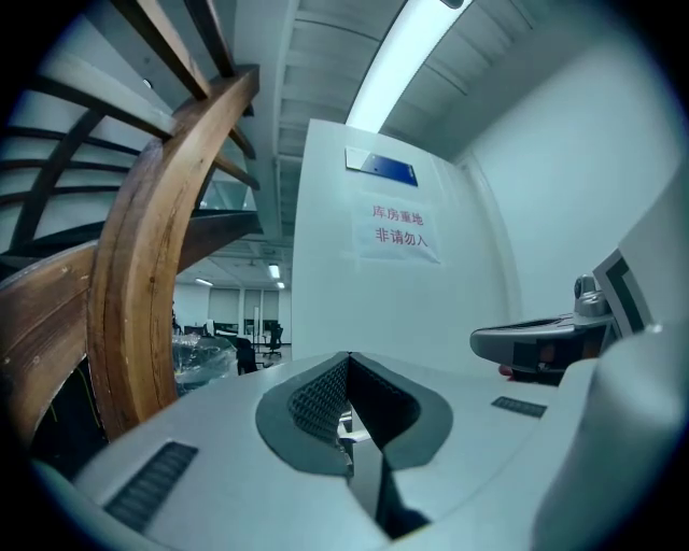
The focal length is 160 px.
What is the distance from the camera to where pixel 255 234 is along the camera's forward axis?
198.1 centimetres

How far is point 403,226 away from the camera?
460mm

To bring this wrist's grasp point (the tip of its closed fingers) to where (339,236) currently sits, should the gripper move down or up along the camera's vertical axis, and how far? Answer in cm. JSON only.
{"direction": "up", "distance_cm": 14.9}

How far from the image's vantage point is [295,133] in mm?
957

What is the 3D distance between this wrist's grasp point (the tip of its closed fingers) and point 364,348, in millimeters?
272

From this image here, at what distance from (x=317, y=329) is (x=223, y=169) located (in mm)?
823

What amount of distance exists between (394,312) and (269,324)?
406.5cm

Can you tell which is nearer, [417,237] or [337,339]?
[337,339]

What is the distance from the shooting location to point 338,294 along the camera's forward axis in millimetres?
364

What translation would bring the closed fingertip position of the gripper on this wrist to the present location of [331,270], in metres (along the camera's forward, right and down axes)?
(0.261, -0.044, -0.063)

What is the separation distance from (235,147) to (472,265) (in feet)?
7.09

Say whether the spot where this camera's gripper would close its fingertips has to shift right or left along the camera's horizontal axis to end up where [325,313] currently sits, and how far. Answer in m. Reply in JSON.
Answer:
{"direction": "left", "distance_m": 0.054}

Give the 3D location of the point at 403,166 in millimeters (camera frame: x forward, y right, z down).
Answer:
(531, 212, -411)

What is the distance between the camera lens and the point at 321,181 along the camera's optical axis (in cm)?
41.8

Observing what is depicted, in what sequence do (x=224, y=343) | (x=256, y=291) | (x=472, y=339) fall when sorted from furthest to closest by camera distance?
(x=256, y=291)
(x=224, y=343)
(x=472, y=339)

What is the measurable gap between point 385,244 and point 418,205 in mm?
222

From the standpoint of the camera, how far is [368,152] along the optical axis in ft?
1.63

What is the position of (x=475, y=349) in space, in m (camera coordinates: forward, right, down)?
(0.117, 0.116, 0.068)

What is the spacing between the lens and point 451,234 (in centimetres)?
52.3

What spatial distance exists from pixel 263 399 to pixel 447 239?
0.62 metres

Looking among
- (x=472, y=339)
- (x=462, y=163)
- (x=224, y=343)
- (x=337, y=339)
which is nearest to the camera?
(x=472, y=339)

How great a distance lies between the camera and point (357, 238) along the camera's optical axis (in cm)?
40.9

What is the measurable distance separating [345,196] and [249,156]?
980 millimetres

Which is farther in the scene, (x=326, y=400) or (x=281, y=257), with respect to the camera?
(x=281, y=257)

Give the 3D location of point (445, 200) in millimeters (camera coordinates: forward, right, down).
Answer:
(559, 391, -296)

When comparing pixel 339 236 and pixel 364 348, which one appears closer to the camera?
pixel 364 348

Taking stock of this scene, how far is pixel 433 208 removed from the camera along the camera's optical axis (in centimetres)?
52.3
